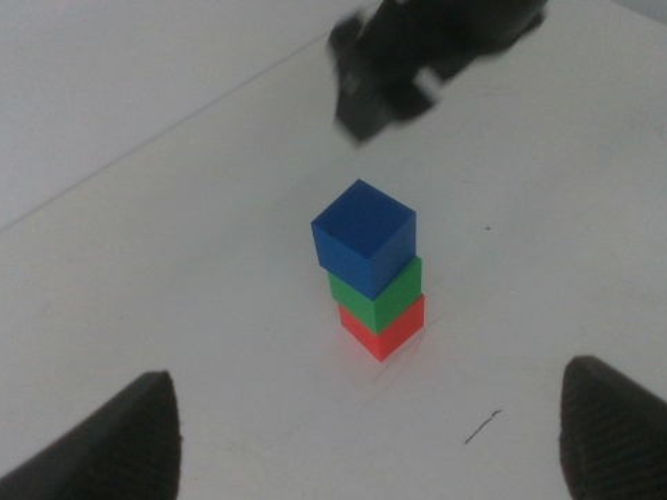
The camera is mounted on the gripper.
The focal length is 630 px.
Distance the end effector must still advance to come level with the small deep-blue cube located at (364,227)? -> roughly 29.8 centimetres
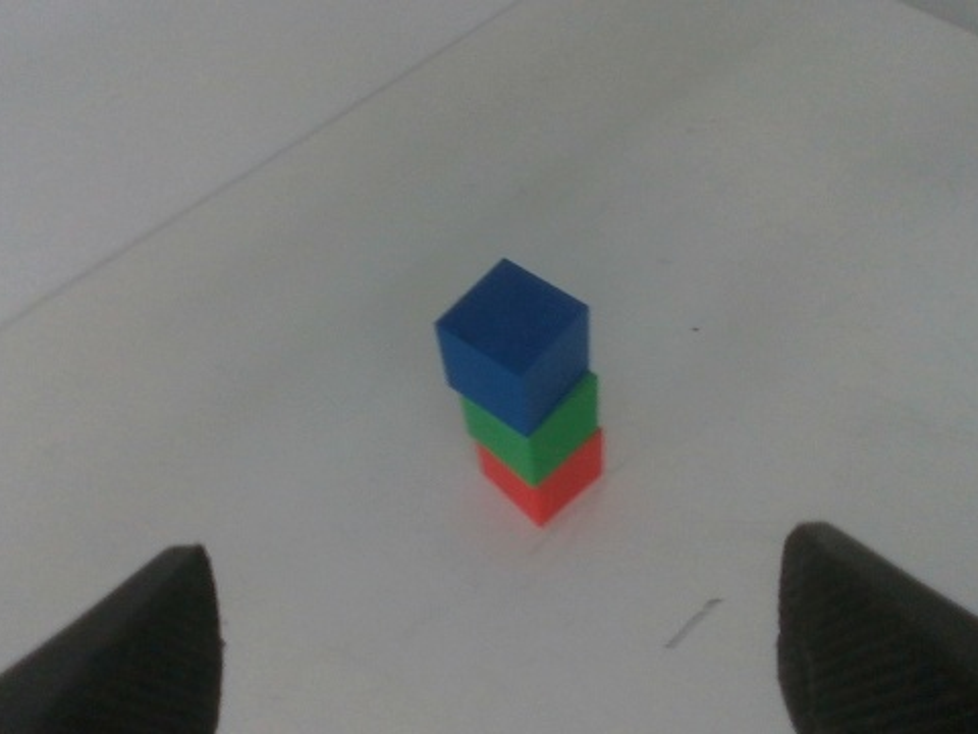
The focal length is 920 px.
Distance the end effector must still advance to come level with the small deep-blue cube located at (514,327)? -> roughly 29.8 centimetres
